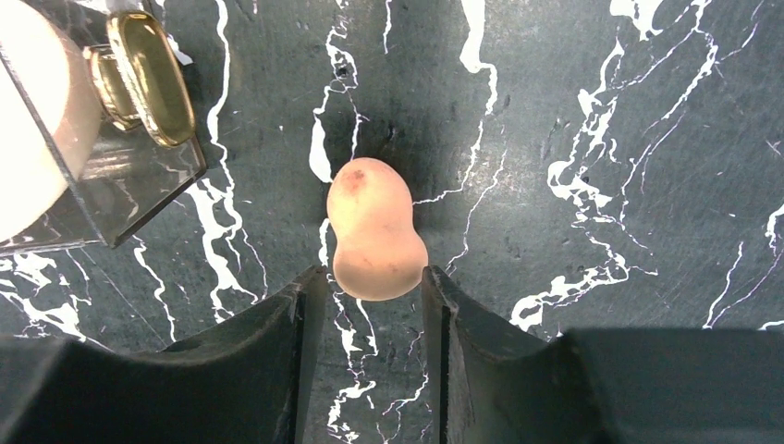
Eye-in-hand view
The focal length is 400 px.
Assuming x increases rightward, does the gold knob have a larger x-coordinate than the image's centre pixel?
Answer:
No
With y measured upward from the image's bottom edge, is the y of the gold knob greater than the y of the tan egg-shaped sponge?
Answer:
Yes
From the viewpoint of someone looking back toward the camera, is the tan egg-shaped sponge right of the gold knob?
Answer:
No
